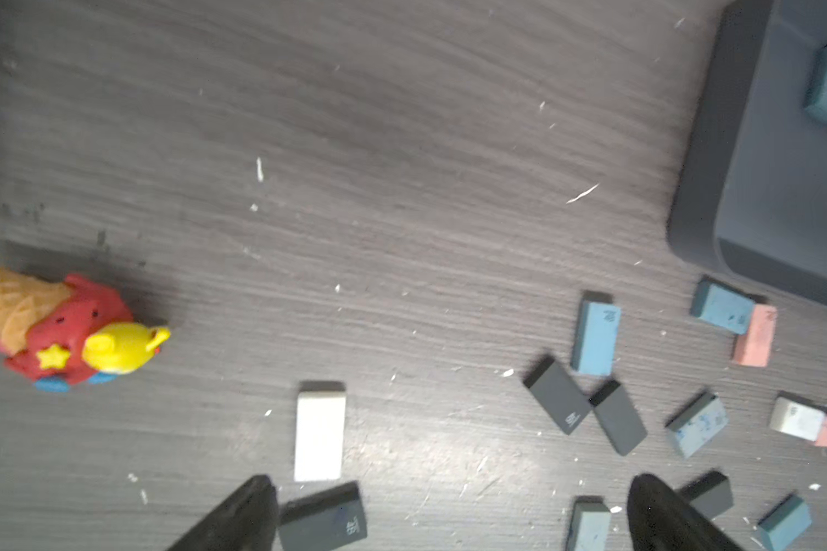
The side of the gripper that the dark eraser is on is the left.
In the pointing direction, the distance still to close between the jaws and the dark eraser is 6 cm.
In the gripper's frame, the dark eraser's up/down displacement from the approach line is 11 cm down.
